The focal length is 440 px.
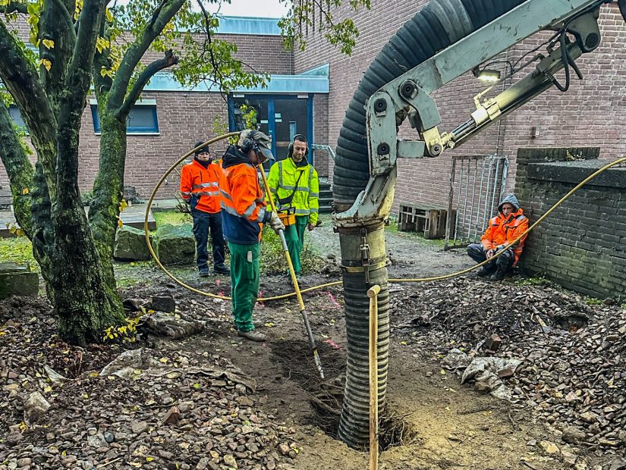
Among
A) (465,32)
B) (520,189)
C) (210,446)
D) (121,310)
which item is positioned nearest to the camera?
(465,32)

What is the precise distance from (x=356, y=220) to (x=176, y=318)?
3104 mm

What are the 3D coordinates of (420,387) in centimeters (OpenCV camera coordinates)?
(105, 150, 427)

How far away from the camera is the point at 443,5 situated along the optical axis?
246 cm

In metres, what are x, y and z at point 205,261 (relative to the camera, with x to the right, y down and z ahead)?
(-1.85, 0.46, 7.47)

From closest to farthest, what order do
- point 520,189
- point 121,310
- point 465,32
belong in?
point 465,32 → point 121,310 → point 520,189

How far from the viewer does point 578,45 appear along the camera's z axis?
2799 millimetres

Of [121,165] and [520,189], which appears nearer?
[121,165]

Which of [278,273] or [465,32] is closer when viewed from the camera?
[465,32]

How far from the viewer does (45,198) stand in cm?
404

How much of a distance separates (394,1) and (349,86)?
3.08 m

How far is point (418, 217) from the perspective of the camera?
1088 cm

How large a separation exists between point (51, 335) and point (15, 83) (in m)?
2.30

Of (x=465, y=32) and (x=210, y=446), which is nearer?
(x=465, y=32)

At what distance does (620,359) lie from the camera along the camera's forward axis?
4000 mm

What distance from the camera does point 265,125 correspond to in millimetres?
16984

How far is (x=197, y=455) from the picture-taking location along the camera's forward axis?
9.43 feet

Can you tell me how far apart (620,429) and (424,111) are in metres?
2.91

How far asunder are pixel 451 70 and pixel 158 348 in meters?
3.65

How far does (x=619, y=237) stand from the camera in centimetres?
568

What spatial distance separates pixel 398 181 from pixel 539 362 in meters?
8.78

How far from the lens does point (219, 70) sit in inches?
241

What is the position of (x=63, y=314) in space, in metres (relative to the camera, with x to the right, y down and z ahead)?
(-2.33, 0.74, 4.06)
